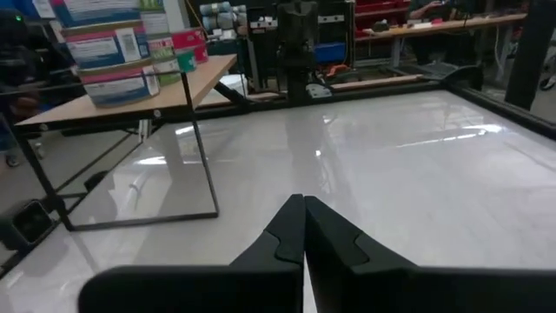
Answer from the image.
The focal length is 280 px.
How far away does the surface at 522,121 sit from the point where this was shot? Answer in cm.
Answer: 47.1 cm
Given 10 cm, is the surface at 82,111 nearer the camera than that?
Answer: No
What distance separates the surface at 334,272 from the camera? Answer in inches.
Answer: 2.7 in
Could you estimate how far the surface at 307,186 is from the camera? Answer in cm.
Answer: 39.8 cm
